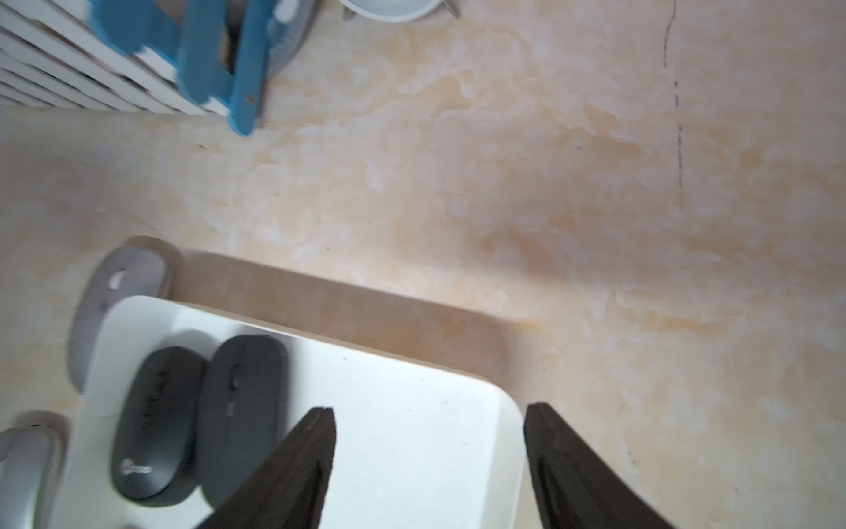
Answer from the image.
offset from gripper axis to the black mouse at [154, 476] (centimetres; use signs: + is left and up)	[16.8, -10.5]
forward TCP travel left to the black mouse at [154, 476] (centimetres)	4.4
